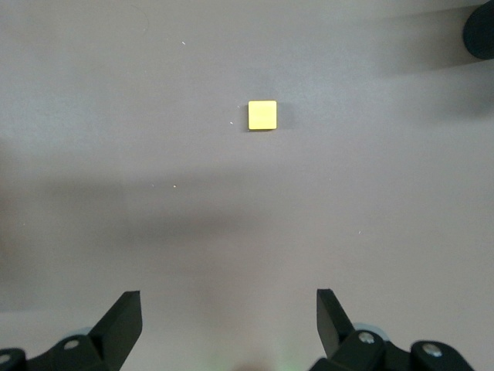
Input: For the yellow block, give the up-or-down offset from the gripper's boresight in the wrist image. A rough figure will do.
Output: Up 15 centimetres
Input: How much do the fingers need to go left or right to get in line with the yellow block? A rough figure will do.
Output: Right 4 centimetres
Input: In gripper-forward terms, how far away is the yellow block from the tips? A rough figure will do.
Output: 39 centimetres
